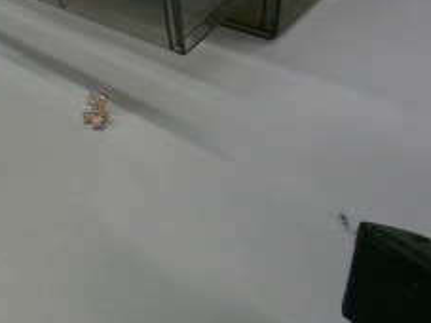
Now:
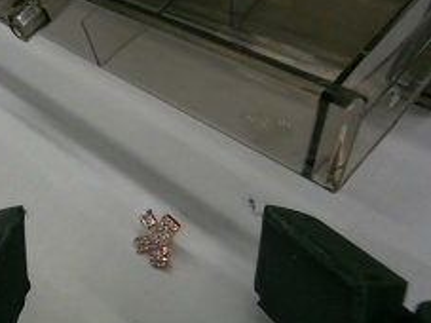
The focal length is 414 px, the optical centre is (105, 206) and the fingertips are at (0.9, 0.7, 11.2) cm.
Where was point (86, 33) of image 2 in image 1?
out of view
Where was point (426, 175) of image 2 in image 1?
[261, 73]
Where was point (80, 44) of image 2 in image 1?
out of view
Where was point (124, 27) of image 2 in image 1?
out of view
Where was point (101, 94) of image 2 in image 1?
[68, 43]
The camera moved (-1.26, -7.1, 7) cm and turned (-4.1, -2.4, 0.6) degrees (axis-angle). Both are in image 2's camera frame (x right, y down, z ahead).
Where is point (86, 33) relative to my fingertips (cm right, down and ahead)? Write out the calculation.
In image 1: out of view, so can't triangulate
Depth ≈ 12.1 cm
Right of the camera = (x − centre x) × depth ÷ focal length = (86 − 105) × 12.1 ÷ 414 = -0.6 cm
Down from the camera = (y − centre y) × depth ÷ focal length = (33 − 206) × 12.1 ÷ 414 = -5.1 cm
From the fingertips = (right, down, depth) − fingertips = (-0.6, -5.1, 12.1) − (0.9, 0.7, 11.2) = (-1.5, -5.8, 0.9) cm
Between the fingers? no
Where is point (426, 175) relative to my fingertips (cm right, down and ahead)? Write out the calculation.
In image 1: (261, 73)
Lens distortion: small
With the camera's turn undone = (261, 73) rotated by (4.1, 2.4, -0.6) degrees = (284, 35)
Parallax in x = 284 − 426 = -142 px
Pixels from centre = 284 − 105 = 179 px
Depth = (focal length × move right − pixels from centre × move ahead) ÷ parallax = (414 × (-1.26) − 179 × 7) ÷ (-142) = (-521.64 − 1253) ÷ (-142) = -1774.64 ÷ (-142) = 12.5 cm
Right of the camera = (x − centre x) × depth ÷ focal length = (426 − 105) × 12.5 ÷ 414 = 9.7 cm
Down from the camera = (y − centre y) × depth ÷ focal length = (175 − 206) × 12.5 ÷ 414 = -0.9 cm
From the fingertips = (right, down, depth) − fingertips = (9.7, -0.9, 12.5) − (0.9, 0.7, 11.2) = (8.8, -1.6, 1.3) cm
Between the fingers? no
